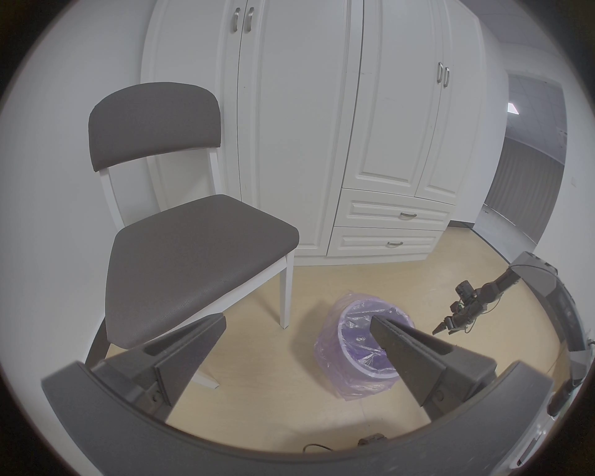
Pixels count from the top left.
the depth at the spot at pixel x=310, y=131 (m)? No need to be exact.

About 0.49 meters from the camera.

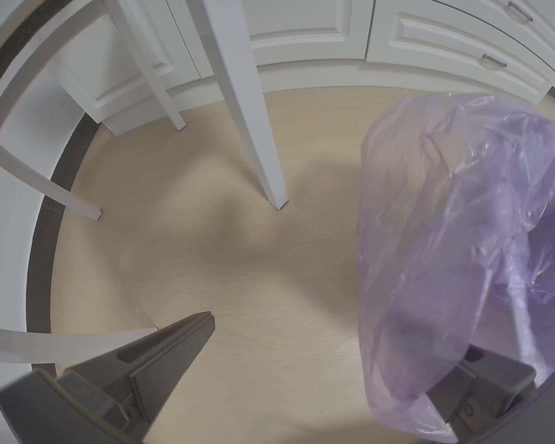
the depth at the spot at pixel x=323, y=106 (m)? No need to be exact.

About 0.41 meters from the camera.

